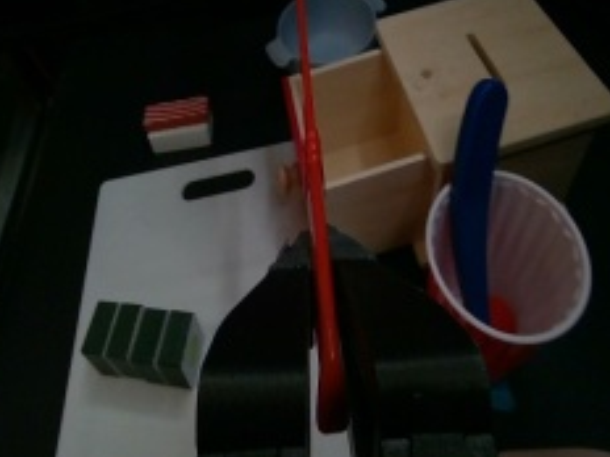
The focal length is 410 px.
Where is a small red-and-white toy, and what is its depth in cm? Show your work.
Position in the image: (177, 119)
Edge pixels: (144, 132), (211, 119)
Apparent span = sqrt((211 - 144)^2 + (132 - 119)^2) = 68 px
Physical span ≈ 8.0 cm
Depth = focal length * physical span / apparent span = 410 * 8.0 / 68 = 48.2 cm
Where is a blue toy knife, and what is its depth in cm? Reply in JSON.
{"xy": [477, 169], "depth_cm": 27.3}
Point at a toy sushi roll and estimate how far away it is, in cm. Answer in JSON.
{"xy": [140, 340], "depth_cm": 33.4}
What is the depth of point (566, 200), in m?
0.41
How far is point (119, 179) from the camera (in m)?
0.48
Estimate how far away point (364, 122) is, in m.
0.44
